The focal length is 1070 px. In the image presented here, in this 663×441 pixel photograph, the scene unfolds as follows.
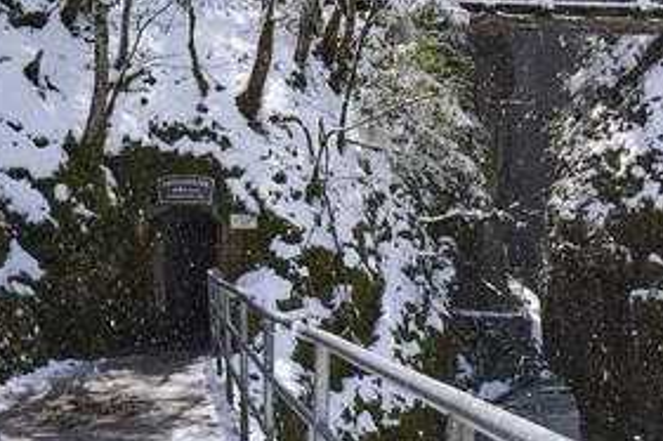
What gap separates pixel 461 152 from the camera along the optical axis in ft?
74.6

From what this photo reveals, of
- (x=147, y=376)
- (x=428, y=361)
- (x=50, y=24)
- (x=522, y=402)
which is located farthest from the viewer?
(x=522, y=402)

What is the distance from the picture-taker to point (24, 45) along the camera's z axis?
20.6 meters

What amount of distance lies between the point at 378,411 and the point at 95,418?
4.92 metres

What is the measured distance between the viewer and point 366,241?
19.4 meters

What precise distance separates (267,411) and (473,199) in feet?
55.4

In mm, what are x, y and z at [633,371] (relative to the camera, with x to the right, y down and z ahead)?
(4805, 2405, 16604)

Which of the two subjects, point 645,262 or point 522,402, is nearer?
point 645,262

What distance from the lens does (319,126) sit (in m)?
20.0

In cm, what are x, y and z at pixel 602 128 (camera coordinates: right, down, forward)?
(499, -170, 1933)

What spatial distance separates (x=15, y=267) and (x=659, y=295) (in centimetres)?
982

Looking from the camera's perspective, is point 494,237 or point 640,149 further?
point 494,237

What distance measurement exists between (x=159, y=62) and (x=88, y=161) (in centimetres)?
319

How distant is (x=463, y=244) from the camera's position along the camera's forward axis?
28476 mm

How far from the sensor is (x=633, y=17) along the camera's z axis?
21.4 m

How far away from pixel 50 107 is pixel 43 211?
243 centimetres

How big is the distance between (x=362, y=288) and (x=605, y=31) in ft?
25.6

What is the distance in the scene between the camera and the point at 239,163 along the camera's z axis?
19.2 m

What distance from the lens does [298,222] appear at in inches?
735

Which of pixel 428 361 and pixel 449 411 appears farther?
pixel 428 361

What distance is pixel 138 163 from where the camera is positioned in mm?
19251

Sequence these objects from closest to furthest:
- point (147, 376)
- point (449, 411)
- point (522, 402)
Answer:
point (449, 411) < point (147, 376) < point (522, 402)

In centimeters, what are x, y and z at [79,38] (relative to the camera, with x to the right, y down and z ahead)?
(-494, -358, 2167)
